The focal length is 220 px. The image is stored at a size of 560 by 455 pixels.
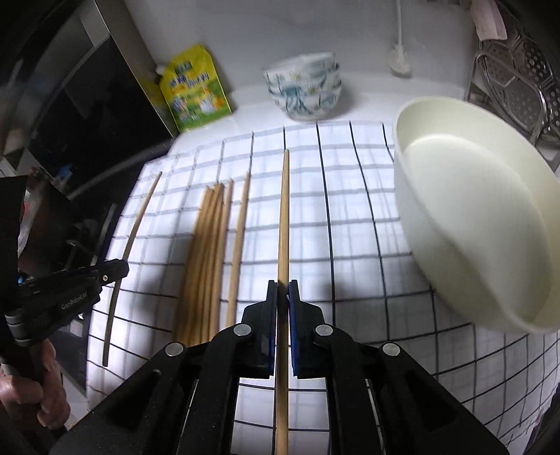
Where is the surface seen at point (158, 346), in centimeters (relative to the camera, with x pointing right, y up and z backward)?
(-13.4, -11.8, -18.6)

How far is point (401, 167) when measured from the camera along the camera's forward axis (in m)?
0.136

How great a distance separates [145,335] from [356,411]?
0.798 ft

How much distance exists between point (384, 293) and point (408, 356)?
121 millimetres

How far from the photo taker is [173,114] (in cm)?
36.6

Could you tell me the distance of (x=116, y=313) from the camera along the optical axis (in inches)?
8.43

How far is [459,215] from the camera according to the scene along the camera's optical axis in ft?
0.531

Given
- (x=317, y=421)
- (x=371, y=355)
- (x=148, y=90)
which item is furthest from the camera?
(x=148, y=90)

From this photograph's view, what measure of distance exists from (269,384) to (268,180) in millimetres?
225

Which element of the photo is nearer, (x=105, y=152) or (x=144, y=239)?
(x=144, y=239)

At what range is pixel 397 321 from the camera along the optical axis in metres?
0.157

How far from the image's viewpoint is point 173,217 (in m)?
0.269

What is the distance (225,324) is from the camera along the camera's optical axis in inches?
7.39

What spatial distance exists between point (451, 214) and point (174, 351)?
0.791 ft

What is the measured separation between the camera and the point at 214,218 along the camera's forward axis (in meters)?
0.248

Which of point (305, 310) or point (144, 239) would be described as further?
point (144, 239)

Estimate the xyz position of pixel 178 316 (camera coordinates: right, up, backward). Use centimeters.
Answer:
(-10.9, -8.3, -19.9)
